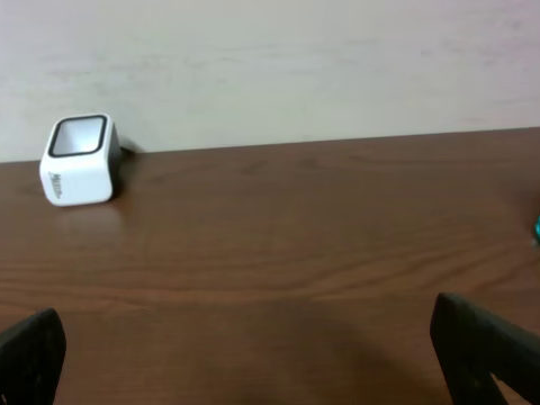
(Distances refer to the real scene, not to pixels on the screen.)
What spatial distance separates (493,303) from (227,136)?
1.405 ft

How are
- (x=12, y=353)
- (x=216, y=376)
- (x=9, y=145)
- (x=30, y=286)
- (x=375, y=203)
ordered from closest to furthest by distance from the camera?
1. (x=12, y=353)
2. (x=216, y=376)
3. (x=30, y=286)
4. (x=375, y=203)
5. (x=9, y=145)

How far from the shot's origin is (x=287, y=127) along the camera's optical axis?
604 millimetres

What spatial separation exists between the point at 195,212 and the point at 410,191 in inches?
10.80

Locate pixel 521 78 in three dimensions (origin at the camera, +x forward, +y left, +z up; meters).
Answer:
(0.590, -0.382, 0.191)

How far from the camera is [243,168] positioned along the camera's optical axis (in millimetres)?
551

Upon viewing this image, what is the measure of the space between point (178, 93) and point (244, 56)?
0.384 ft

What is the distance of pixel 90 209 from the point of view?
1.508ft

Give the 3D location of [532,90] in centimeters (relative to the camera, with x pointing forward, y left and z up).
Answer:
(60.3, -40.7, 17.5)

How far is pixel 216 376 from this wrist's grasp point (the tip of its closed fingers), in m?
0.196

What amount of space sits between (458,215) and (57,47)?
22.91 inches

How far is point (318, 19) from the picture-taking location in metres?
0.519

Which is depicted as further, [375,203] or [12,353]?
[375,203]

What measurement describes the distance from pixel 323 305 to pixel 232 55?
0.387 meters

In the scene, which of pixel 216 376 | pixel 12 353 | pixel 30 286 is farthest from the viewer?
pixel 30 286

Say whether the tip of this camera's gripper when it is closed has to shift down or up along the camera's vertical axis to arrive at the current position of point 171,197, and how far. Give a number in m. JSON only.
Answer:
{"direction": "up", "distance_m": 0.041}

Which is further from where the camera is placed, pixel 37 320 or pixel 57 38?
pixel 57 38

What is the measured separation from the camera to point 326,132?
0.615 m

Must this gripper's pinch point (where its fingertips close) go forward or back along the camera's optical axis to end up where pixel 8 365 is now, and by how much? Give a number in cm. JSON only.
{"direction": "back", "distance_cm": 2.5}

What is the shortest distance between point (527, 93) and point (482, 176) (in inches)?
7.97

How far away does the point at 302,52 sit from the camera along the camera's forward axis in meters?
0.541

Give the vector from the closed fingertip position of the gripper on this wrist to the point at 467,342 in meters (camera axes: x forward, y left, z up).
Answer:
(-0.009, -0.053, 0.003)

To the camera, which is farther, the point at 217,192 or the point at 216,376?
the point at 217,192

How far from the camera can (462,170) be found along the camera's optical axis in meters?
0.527

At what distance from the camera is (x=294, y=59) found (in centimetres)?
54.6

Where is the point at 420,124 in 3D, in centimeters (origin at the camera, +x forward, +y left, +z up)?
(61.9, -24.3, 12.8)

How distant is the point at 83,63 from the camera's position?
1.710ft
